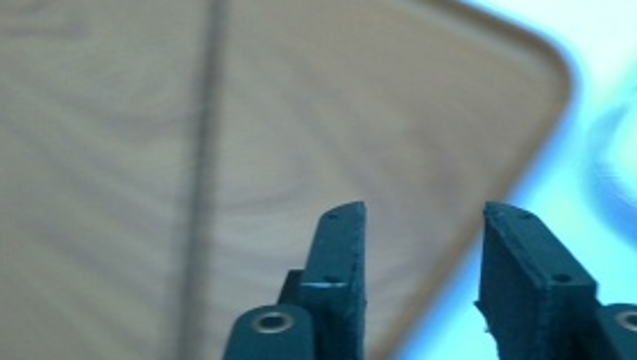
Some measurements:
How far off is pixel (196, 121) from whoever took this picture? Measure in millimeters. 229 millimeters
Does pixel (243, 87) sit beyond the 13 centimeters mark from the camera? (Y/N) Y
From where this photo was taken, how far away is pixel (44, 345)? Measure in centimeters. 17.7 centimeters
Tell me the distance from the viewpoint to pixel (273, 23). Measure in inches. 10.3 inches
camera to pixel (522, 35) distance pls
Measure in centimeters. 22.8 centimeters
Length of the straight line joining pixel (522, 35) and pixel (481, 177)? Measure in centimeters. 8.2 centimeters
